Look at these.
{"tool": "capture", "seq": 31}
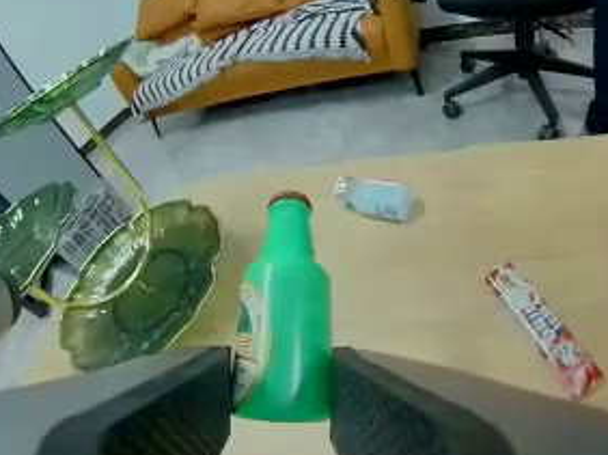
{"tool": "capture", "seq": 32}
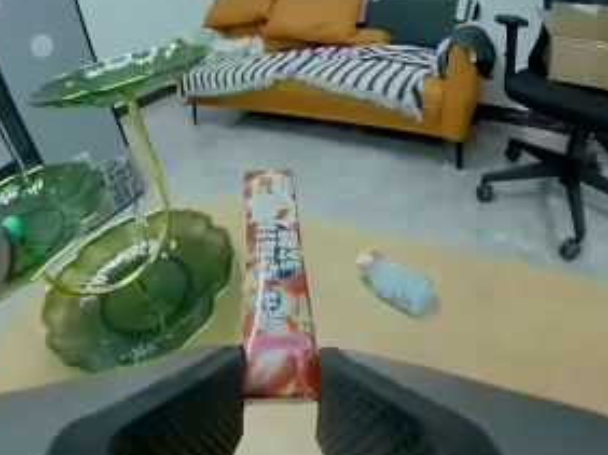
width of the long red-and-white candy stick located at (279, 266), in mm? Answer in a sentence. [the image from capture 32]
The width across the long red-and-white candy stick located at (279, 266) works out to 24 mm.
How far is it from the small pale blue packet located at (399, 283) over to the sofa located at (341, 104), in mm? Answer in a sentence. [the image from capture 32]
The small pale blue packet located at (399, 283) and the sofa located at (341, 104) are 1194 mm apart.
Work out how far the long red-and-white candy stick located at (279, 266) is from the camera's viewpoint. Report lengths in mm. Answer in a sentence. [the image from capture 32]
The long red-and-white candy stick located at (279, 266) sits 127 mm from the camera.
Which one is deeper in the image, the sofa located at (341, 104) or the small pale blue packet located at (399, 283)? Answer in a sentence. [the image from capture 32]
Comparing how far the small pale blue packet located at (399, 283) and the sofa located at (341, 104) are from the camera, the farther is the sofa.
